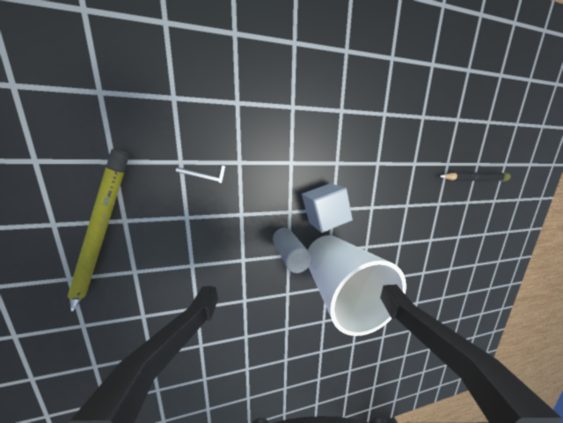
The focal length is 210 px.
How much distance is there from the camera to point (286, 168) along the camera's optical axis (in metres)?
0.198

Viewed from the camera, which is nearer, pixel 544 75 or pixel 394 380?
pixel 544 75

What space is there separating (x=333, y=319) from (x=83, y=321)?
0.737 ft

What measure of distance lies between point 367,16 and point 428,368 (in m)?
0.503

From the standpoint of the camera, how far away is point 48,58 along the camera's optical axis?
138 mm

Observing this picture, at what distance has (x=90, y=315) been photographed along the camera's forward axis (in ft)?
0.617

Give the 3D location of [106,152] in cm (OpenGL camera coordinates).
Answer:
(-13.6, 4.6, -15.9)

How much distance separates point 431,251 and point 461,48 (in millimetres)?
233

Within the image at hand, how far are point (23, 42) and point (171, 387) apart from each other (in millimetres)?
324

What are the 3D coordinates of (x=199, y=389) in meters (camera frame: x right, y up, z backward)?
(-0.097, -0.209, -0.241)

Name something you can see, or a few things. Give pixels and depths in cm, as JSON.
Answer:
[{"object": "cup", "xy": [359, 290], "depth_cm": 20.5}, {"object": "cylinder", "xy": [291, 250], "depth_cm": 16.6}, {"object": "pencil", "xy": [477, 176], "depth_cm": 25.0}, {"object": "marker", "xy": [98, 226], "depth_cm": 16.1}, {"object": "hex key", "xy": [204, 175], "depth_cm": 17.8}, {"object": "cube", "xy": [327, 206], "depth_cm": 18.3}]

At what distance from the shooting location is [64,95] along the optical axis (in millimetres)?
145

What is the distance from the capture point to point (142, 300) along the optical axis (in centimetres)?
19.6

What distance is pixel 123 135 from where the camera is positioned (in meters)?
0.159

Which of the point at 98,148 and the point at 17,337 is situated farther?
the point at 17,337

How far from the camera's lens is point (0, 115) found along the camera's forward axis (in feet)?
0.458

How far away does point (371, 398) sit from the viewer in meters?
0.331

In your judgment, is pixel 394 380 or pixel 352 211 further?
pixel 394 380
